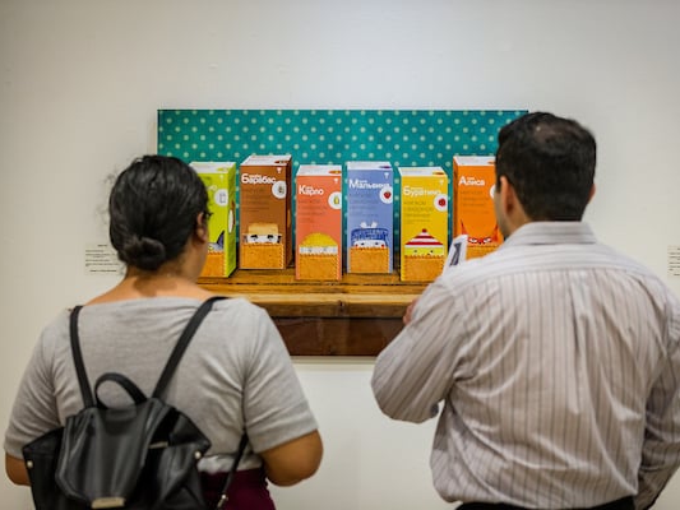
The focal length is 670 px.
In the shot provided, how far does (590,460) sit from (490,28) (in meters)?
1.64

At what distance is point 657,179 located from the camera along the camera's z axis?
241 cm

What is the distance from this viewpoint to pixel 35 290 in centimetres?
253

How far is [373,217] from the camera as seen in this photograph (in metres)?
2.24

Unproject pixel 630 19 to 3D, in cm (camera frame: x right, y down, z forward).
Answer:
(105, -85, 239)

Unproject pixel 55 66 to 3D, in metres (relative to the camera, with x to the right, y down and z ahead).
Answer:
(-1.04, -0.69, 2.47)

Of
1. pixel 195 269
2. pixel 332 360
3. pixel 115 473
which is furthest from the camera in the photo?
pixel 332 360

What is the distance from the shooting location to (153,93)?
246 cm

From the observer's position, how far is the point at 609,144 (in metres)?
2.41

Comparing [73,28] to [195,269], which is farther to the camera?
[73,28]

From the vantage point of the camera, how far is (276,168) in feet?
7.33

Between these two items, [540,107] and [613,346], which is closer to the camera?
[613,346]

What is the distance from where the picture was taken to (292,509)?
2.43 metres

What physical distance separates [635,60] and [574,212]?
135 cm

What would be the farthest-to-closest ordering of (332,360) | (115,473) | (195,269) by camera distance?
(332,360)
(195,269)
(115,473)

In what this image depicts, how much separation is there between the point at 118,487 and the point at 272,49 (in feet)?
5.57

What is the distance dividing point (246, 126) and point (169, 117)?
282 mm

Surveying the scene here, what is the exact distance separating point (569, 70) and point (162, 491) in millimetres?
1979

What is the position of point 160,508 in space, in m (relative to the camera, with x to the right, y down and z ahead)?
(-0.33, 0.46, 1.22)

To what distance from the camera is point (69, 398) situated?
1329mm

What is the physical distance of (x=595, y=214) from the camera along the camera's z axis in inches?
95.2

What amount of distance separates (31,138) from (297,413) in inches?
68.1
